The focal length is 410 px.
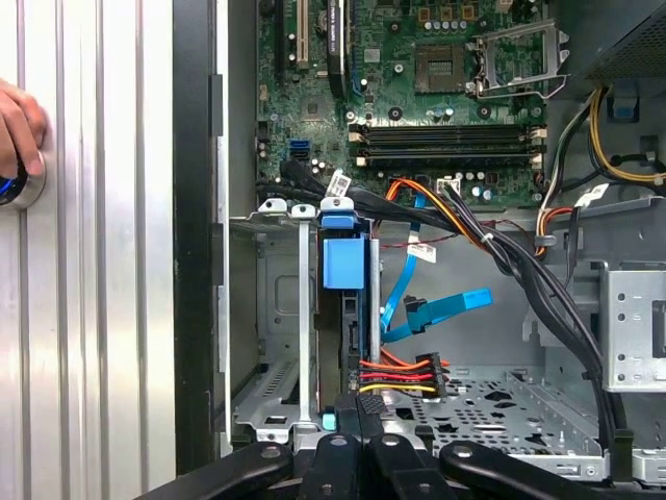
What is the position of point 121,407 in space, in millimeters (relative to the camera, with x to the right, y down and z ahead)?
(-200, 146, 392)

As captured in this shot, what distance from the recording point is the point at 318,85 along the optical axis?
358 mm

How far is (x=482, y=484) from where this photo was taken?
0.10 metres

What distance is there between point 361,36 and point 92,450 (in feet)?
1.50

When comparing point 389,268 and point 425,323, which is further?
point 389,268

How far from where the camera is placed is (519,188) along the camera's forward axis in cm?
34.8

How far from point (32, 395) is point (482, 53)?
519 millimetres

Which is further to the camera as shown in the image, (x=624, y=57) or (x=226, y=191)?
(x=624, y=57)

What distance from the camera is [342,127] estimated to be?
1.171 feet

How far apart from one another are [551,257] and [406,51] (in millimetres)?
210

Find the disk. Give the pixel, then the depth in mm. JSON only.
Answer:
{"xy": [359, 333], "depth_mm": 224}

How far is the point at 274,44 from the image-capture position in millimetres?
357

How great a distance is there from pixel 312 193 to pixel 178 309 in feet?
0.44

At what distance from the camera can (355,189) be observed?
0.29m

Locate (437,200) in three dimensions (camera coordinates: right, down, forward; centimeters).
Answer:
(7.8, -4.0, 30.3)

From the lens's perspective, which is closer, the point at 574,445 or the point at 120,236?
the point at 574,445

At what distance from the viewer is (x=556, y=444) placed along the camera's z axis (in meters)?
0.24

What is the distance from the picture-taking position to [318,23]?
13.78 inches
